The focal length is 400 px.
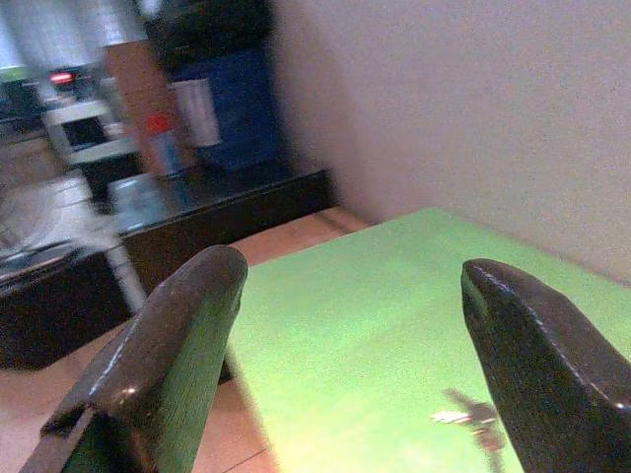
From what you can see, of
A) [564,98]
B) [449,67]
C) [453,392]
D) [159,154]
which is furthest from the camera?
[159,154]

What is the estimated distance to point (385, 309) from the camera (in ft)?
1.535

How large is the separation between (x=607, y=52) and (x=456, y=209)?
0.306m

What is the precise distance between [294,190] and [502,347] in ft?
2.846

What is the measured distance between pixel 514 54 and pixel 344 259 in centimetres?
34.0

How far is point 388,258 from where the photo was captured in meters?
0.570

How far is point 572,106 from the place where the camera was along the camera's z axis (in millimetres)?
442

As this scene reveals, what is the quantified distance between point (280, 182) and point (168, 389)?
2.883 feet

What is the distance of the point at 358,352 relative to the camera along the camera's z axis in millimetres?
413

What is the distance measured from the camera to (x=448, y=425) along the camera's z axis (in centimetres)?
32.4

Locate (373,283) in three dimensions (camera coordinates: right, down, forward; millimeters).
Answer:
(69, 58, 520)

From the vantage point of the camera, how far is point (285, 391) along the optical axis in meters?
0.380

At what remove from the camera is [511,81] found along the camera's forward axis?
1.629ft

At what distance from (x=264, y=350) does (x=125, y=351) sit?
38.8cm

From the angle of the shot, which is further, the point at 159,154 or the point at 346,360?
the point at 159,154

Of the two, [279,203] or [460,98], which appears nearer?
[460,98]

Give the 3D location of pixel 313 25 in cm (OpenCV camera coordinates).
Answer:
(-1.4, -45.2, 83.6)

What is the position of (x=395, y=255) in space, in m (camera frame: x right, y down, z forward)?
(0.109, 0.024, 0.576)

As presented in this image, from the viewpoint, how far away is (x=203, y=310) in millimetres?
75

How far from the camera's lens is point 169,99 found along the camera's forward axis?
1052 mm

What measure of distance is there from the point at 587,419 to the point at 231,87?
3.426 feet

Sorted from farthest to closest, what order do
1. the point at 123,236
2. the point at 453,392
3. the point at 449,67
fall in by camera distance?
1. the point at 123,236
2. the point at 449,67
3. the point at 453,392

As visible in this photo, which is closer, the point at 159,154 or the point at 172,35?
the point at 172,35
